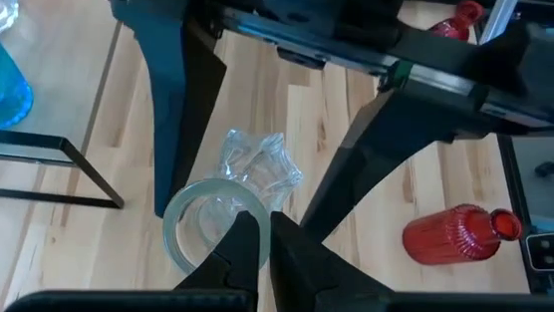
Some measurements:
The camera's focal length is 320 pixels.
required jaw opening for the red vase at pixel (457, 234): 0.058 metres.
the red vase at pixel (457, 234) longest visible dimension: 0.128 metres.
